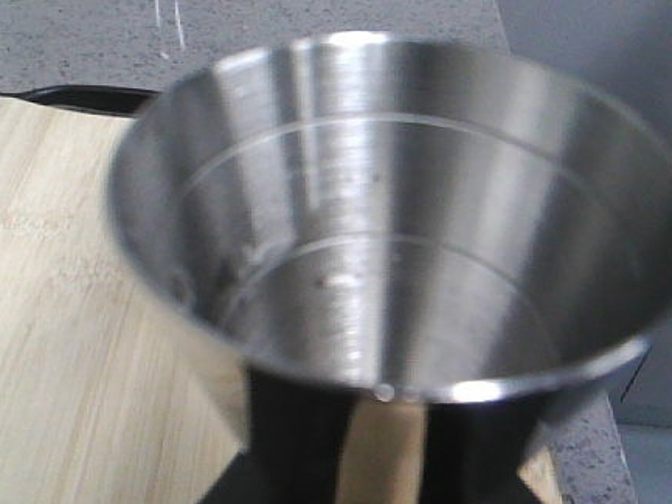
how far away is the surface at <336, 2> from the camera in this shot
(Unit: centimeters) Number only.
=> 43.5
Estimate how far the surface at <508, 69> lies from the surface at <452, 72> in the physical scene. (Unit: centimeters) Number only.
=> 0.8
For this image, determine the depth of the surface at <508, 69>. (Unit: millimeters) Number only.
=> 97
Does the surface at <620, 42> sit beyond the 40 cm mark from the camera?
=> Yes
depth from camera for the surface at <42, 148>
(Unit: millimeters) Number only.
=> 276
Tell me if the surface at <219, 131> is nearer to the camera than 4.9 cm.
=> No
